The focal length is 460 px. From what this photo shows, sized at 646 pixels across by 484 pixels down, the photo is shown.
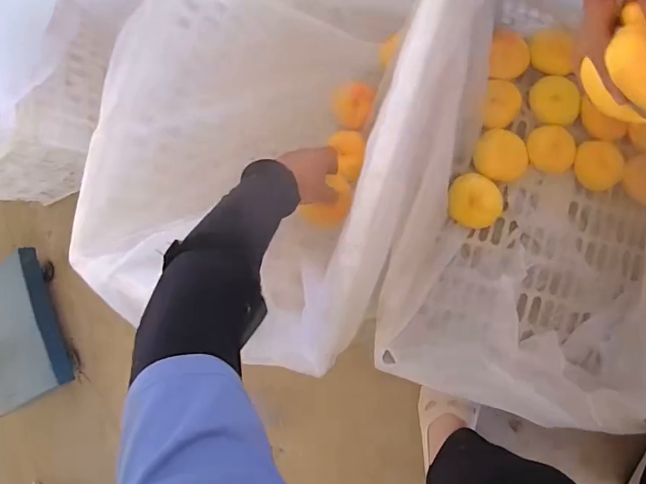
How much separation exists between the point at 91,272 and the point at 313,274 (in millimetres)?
259

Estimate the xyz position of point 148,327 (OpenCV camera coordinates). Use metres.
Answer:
(-0.125, 0.057, 0.301)

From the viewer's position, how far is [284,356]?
1.329ft

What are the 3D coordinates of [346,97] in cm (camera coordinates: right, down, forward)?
(2.8, -21.0, 64.3)

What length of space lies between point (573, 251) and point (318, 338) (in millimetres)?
396

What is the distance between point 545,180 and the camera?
57.1 cm

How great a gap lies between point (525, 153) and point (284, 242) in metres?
0.34

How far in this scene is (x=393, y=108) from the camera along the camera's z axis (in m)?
0.37

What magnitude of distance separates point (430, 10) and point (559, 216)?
0.36 metres

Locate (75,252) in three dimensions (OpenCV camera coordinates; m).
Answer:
(-0.299, 0.008, 0.487)

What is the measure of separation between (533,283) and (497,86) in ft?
0.93

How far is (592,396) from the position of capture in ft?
1.41

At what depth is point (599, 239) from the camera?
55.6cm

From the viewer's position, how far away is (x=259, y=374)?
0.74 metres

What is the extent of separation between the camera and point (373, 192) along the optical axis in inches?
14.77

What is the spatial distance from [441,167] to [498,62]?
205mm

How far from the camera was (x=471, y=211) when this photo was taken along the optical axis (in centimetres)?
58.5

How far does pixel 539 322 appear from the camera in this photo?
22.96 inches
